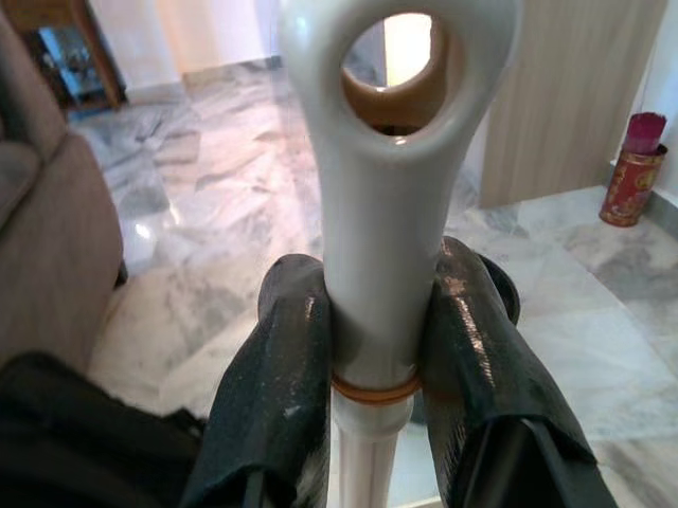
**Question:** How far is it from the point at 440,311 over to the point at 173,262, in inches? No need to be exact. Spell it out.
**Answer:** Fifty-three inches.

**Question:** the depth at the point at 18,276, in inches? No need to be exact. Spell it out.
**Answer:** Thirty-one inches.

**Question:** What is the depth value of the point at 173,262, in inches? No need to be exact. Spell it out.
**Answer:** Fifty-two inches.

